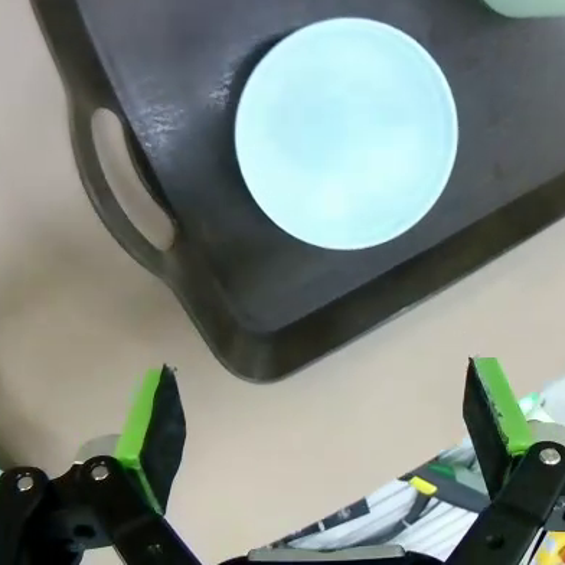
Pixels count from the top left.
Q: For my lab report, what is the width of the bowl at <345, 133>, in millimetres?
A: 114 mm, roughly.
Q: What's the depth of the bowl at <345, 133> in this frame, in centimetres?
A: The camera is 24.9 cm from the bowl at <345, 133>.
